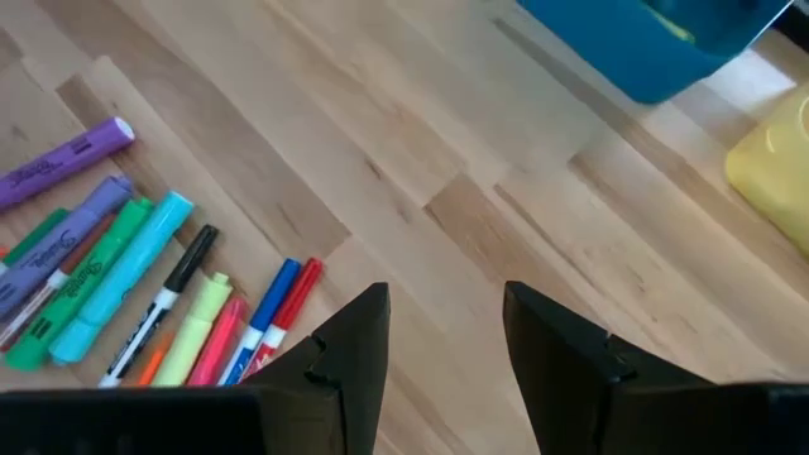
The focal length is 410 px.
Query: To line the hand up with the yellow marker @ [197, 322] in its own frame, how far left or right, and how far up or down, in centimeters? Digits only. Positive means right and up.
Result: [-14.0, -8.6]
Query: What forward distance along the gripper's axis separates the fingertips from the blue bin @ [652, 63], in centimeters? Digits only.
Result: 17.3
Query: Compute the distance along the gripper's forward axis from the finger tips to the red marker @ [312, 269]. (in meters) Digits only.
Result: 0.139
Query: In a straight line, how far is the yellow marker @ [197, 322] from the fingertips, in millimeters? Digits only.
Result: 202
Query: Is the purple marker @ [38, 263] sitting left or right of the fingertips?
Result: left
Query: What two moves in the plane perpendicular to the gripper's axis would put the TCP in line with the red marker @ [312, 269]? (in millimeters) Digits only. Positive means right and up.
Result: [-72, -61]
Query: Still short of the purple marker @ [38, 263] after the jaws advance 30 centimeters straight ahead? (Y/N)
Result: N
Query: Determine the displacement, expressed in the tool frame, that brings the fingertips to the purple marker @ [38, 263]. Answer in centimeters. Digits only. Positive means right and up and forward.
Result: [-24.8, -5.7, 13.8]
